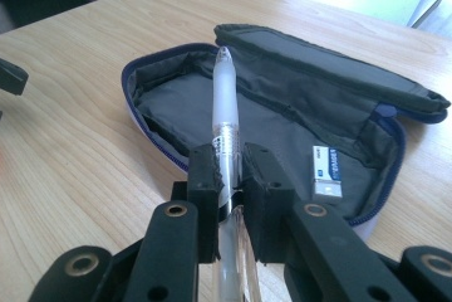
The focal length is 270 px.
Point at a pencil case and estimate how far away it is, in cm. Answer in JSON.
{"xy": [319, 98], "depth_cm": 23.2}
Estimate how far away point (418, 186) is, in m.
0.201
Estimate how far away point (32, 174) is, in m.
0.216
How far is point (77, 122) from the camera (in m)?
0.254
